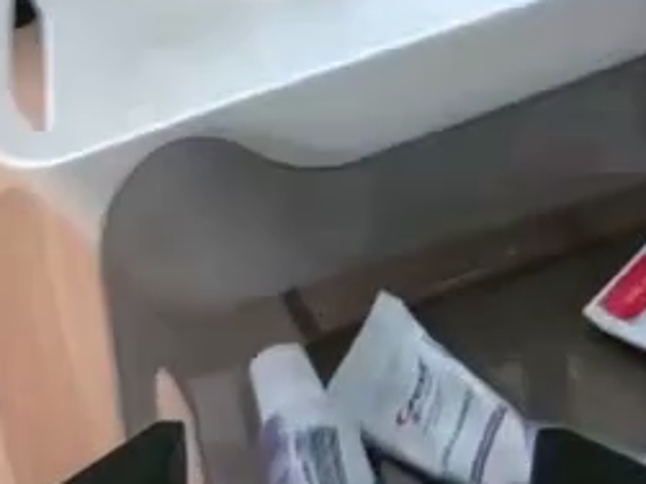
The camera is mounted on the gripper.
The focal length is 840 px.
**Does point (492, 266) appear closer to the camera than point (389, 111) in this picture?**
no

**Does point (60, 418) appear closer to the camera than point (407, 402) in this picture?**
no

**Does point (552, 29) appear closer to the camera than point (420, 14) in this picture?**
yes

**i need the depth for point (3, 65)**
roughly 210 millimeters

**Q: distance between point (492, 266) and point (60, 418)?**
roughly 129 millimeters

